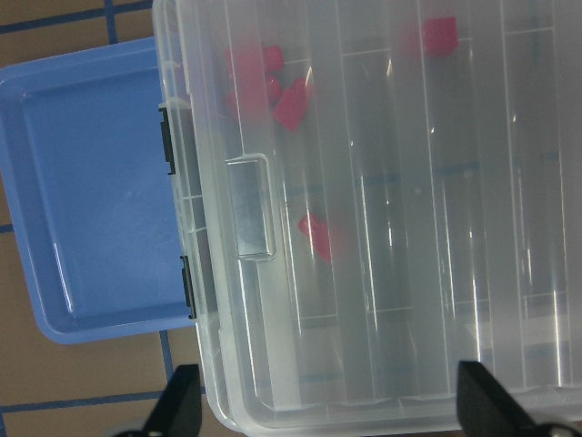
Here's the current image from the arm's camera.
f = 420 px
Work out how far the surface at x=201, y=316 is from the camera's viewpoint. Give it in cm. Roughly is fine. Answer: 32 cm
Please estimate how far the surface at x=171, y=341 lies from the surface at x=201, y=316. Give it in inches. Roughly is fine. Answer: 9 in
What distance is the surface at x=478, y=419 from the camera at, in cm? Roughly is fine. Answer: 13 cm
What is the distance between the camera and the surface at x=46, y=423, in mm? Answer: 546 mm
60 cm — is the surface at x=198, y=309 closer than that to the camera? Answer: yes
